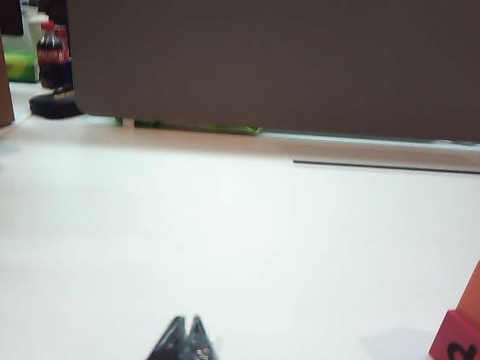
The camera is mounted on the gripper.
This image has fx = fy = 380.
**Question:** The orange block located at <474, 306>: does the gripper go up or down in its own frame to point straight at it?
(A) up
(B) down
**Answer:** (B) down

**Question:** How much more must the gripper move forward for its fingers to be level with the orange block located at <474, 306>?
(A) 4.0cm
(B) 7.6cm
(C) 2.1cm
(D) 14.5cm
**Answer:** (D) 14.5cm

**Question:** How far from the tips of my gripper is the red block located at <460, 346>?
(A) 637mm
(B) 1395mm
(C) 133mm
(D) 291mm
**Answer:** (D) 291mm

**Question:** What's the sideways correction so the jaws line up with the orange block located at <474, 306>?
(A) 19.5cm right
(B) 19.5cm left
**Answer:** (A) 19.5cm right

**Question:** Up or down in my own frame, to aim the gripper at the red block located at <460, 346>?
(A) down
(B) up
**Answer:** (A) down

